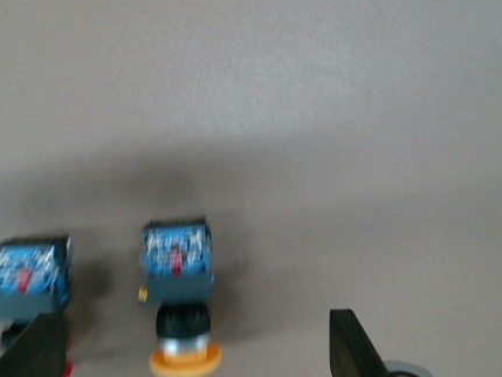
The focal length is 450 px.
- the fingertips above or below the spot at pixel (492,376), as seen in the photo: above
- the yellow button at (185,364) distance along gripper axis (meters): 0.065
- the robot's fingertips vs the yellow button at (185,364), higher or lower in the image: higher
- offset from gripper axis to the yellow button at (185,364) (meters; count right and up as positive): (-0.010, -0.058)
